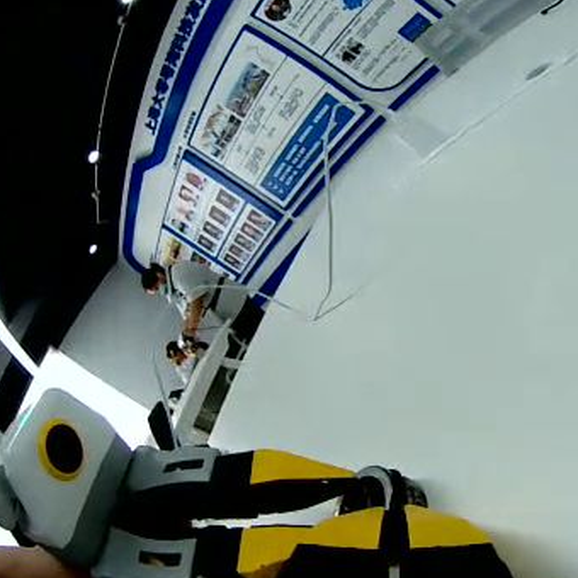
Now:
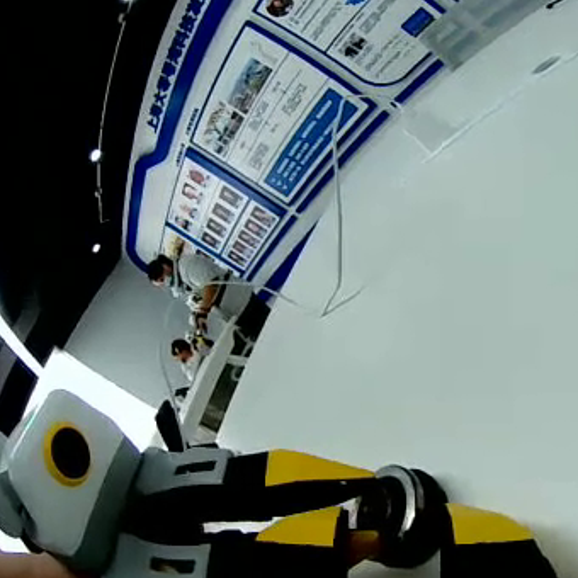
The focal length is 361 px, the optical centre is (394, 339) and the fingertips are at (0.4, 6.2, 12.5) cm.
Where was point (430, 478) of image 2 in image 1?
[404, 479]
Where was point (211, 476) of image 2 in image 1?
[199, 474]
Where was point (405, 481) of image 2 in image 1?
[384, 482]
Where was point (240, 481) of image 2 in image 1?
[226, 479]
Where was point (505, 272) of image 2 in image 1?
[488, 277]
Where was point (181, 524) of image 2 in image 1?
[169, 519]
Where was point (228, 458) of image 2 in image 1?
[216, 456]
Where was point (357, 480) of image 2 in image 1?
[339, 479]
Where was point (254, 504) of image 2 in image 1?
[239, 501]
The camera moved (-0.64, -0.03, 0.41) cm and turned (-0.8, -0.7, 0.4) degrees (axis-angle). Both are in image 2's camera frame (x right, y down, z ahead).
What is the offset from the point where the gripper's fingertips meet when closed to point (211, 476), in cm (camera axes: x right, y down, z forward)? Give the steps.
Same point in image 1: (199, 474)
Lens distortion: too large to triangulate
Depth ~ 13.9 cm
Right of the camera ~ -8.2 cm
Down from the camera ~ 6.2 cm
From the fingertips = (right, down, depth) - fingertips = (-8.2, 6.2, 13.9) - (0.4, 6.2, 12.5) = (-8.6, 0.0, 1.4) cm
Between the fingers? no
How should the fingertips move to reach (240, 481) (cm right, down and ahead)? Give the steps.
Same point in image 1: (226, 479)
Lens distortion: too large to triangulate
Depth ~ 13.7 cm
Right of the camera ~ -6.6 cm
Down from the camera ~ 6.2 cm
From the fingertips = (right, down, depth) - fingertips = (-6.6, 6.2, 13.7) - (0.4, 6.2, 12.5) = (-7.0, 0.0, 1.2) cm
Between the fingers? no
